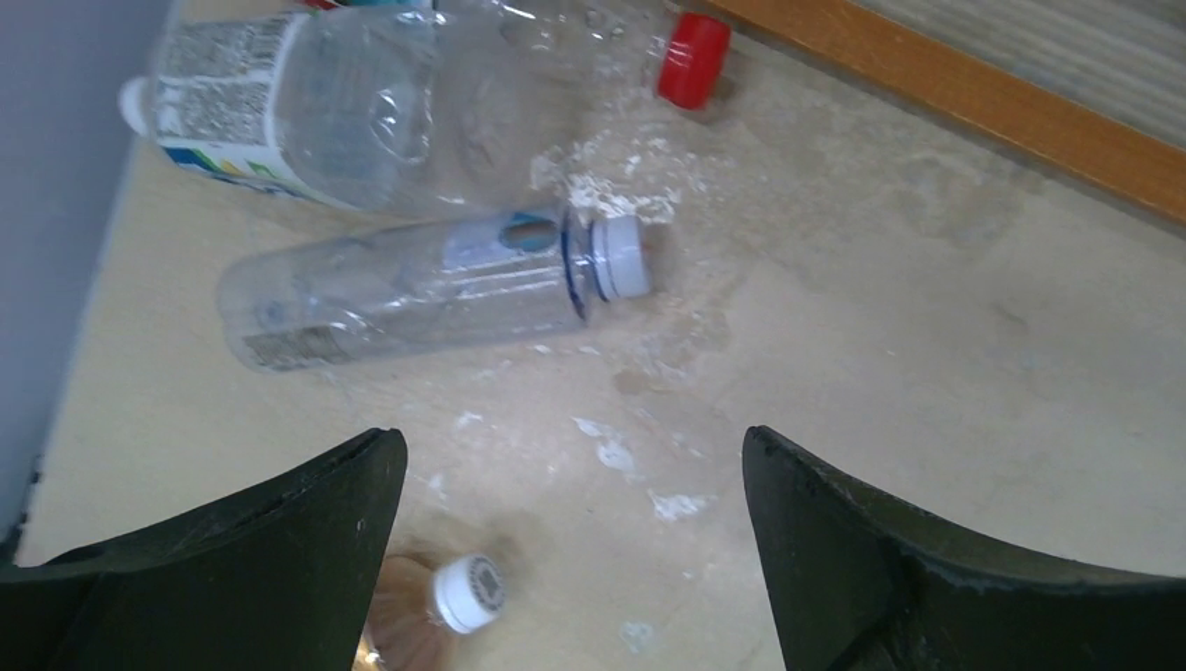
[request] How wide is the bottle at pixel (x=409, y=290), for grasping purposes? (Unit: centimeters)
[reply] 5.4cm.
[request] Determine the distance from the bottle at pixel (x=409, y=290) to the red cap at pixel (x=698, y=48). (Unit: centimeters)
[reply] 14.4cm.
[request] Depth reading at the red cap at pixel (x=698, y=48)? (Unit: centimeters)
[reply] 21.2cm.
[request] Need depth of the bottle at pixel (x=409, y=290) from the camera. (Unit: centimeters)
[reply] 24.4cm.
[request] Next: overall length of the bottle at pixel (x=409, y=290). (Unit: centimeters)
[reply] 17.8cm.
